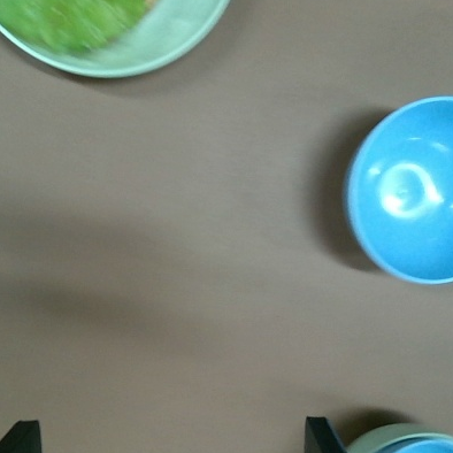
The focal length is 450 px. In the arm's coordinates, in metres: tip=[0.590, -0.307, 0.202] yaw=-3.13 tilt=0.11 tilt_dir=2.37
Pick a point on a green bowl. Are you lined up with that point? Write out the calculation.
Green bowl: pixel (369, 444)
Going straight down, the gripper lands at: (170, 292)
Gap right in the image ≈ 0.161 m
Gap up in the image ≈ -0.129 m
Image right, in the arm's axes = (cos(yaw), sin(yaw)) = (cos(-3.13), sin(-3.13)) = (-1.000, -0.012)
Image up, in the arm's axes = (-sin(yaw), cos(yaw)) = (0.012, -1.000)
Move = gap right · image right + gap up · image up = 0.161 · (-1.000, -0.012) + (-0.129) · (0.012, -1.000) = (-0.163, 0.127) m
Target = tip + move = (0.590, -0.307) + (-0.163, 0.127) = (0.427, -0.180) m
Length of the move = √((-0.163)² + 0.127²) = 0.207 m
Lined up (within 0.02 m)? 0.207 ≥ 0.02, so no
